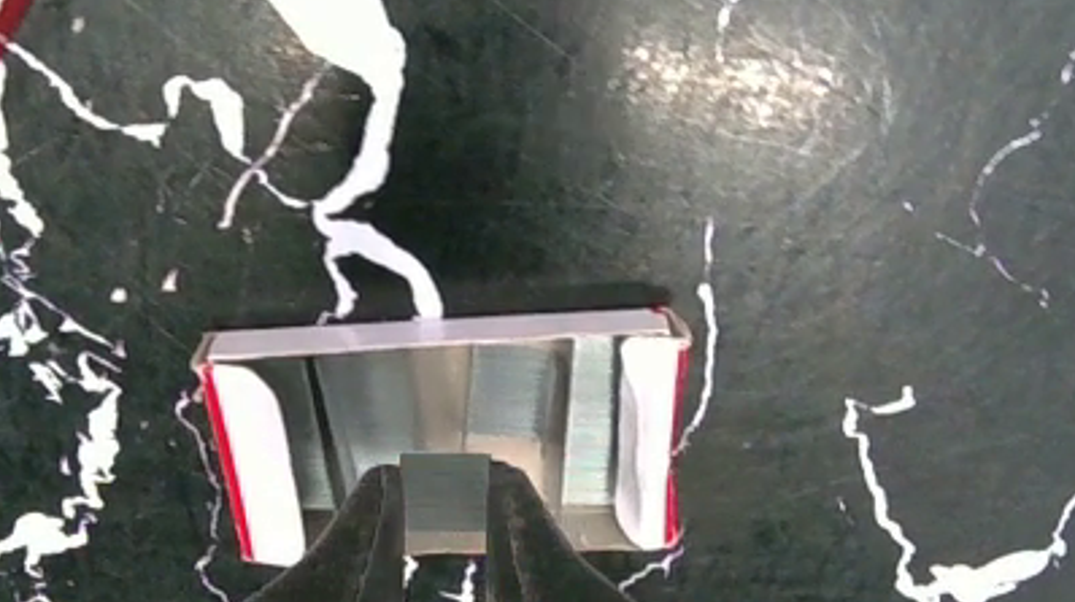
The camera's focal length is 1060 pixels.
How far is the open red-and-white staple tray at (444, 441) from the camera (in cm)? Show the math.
Physical size ~ 6.8 cm
Edge pixels: (215, 442), (674, 421)
Size in pixels = sqrt((674 - 215)**2 + (442 - 421)**2) = 459 px
Depth = focal length * physical size / size in pixels = 1060 * 6.8 / 459 = 15.7 cm
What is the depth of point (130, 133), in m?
0.144
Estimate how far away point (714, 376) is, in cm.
16.2
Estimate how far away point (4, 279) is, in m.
0.156
